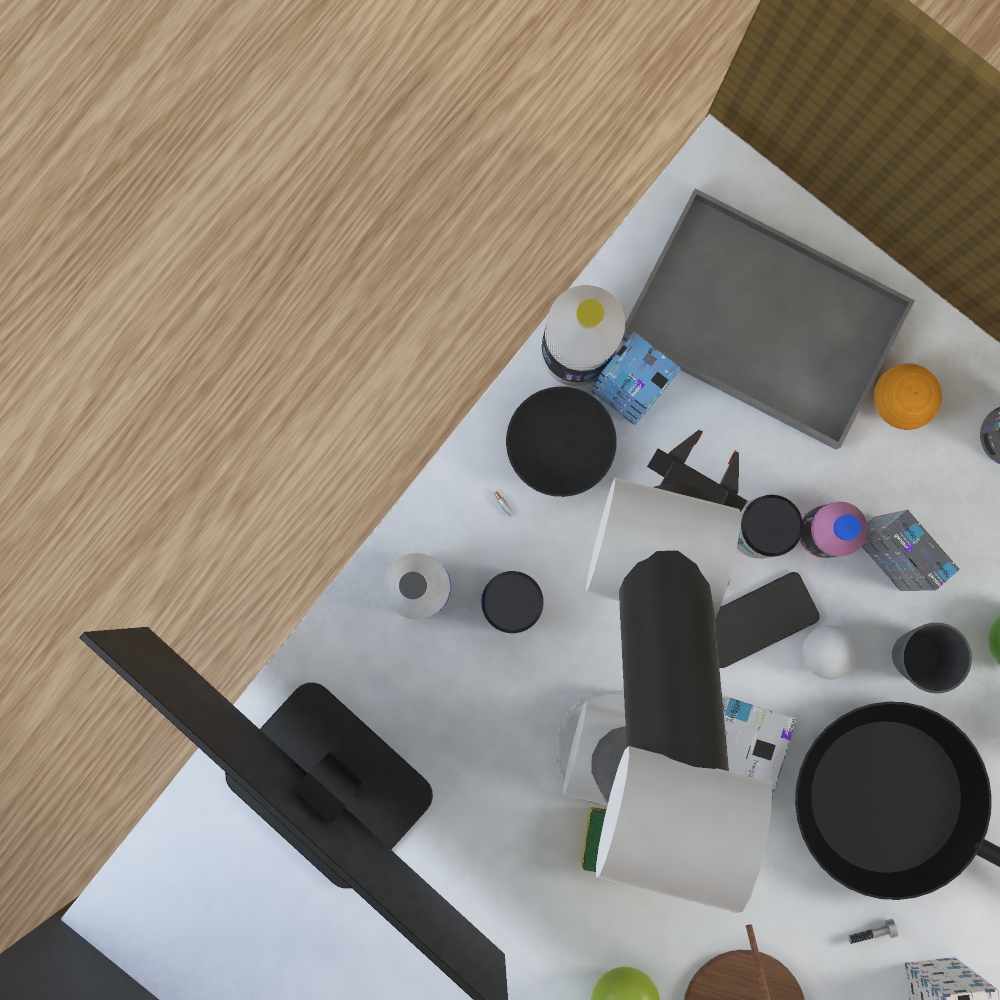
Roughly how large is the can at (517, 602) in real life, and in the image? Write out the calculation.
Physical size ~ 7.4 cm
Opposite edges: (481, 602), (543, 602)
Apparent size = 543 - 481 = 62 px
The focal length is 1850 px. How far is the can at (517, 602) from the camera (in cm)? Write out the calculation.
Distance = focal length * physical size / apparent size = 1850 * 7.4 / 62 = 220.8 cm
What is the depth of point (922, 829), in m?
2.290
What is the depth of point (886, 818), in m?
2.290
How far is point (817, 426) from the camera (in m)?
2.316
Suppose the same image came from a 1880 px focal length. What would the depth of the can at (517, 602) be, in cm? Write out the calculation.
Distance = focal length * physical size / apparent size = 1880 * 7.4 / 62 = 224.4 cm
